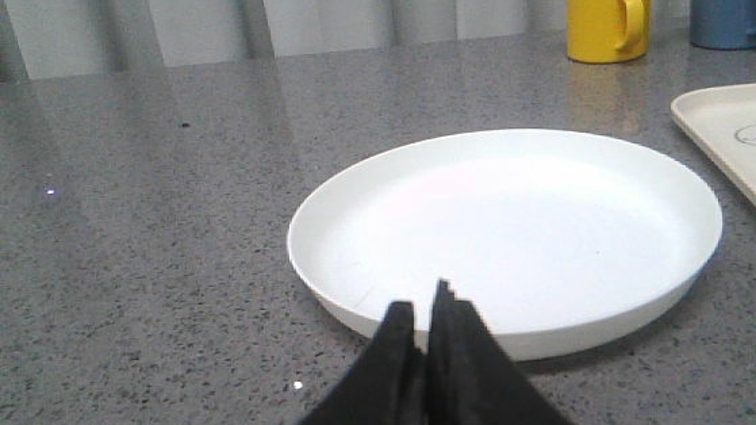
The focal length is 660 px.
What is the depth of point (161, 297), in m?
0.289
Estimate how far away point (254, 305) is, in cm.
27.7
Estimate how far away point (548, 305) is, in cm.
25.2
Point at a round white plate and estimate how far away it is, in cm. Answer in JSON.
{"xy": [509, 228], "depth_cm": 31.4}
